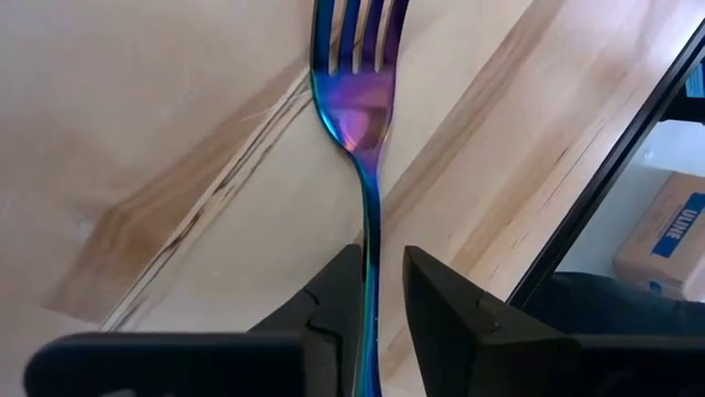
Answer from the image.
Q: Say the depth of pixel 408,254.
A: 9.7cm
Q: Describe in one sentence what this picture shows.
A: A shiny rainbow-coloured fork lies on a wooden surface between the black fingers of a gripper, with a box labelled ULINE off to the right.
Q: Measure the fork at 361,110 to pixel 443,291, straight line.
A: 5.0cm
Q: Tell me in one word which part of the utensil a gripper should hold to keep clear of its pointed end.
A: Handle
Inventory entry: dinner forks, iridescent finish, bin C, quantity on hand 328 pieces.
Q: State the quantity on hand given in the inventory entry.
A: 328 pieces
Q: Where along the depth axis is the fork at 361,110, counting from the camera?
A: 9.4cm
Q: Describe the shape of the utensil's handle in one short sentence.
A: It is long and slender, with a gentle curve near the head.
